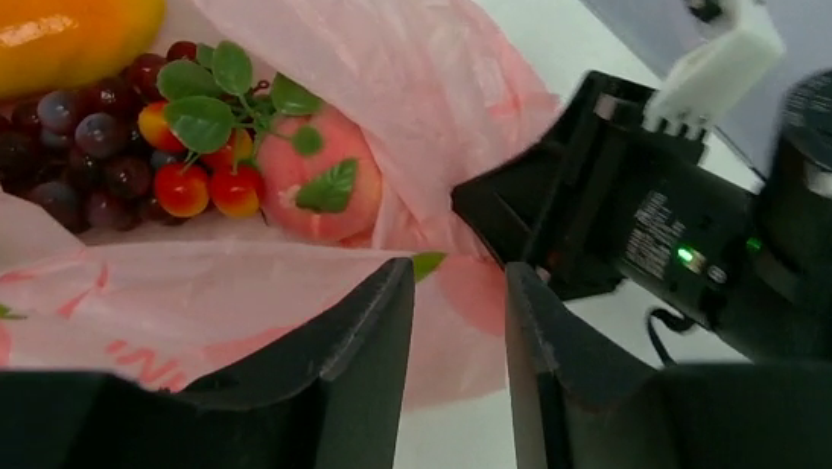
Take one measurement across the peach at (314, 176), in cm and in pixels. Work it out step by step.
Physical span ≈ 5.4 cm
Opposite edges: (264, 183), (378, 169)
Apparent span = √((378 − 264)² + (183 − 169)²) = 115 px
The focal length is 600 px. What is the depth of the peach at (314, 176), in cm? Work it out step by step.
Depth = focal length × physical span / apparent span = 600 × 5.4 / 115 = 28.2 cm
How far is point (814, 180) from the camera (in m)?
0.150
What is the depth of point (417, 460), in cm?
32.5
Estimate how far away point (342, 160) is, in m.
0.284
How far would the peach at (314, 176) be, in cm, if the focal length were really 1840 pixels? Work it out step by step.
Depth = focal length × physical span / apparent span = 1840 × 5.4 / 115 = 86.4 cm
